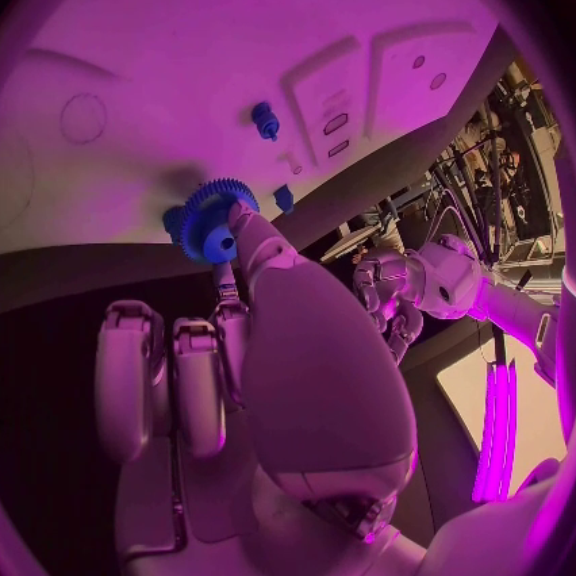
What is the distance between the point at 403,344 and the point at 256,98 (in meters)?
0.235

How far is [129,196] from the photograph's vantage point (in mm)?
92

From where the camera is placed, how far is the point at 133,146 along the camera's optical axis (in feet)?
0.220

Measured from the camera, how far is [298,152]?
160mm

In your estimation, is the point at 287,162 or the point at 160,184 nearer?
the point at 160,184

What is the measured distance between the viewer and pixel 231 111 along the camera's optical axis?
9.0cm

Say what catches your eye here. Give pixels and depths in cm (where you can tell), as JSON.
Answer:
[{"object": "small blue peg", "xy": [264, 118], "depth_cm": 9.7}, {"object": "board", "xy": [126, 70]}, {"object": "gear", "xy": [210, 219]}]

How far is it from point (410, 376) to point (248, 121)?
108.65 inches

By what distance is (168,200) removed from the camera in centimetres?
12.4

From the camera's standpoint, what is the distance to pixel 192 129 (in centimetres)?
8.5

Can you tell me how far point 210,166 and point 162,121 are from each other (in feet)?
0.176

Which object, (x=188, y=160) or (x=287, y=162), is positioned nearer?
(x=188, y=160)

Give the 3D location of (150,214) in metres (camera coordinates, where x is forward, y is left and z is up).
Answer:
(0.123, 0.115, 0.052)

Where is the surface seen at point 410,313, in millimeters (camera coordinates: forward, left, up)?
(204, -156, -23)

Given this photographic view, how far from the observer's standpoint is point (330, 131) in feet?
0.466

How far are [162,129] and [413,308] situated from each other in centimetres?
28.2

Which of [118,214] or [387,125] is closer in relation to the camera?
[118,214]

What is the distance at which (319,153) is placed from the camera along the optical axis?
0.547 ft
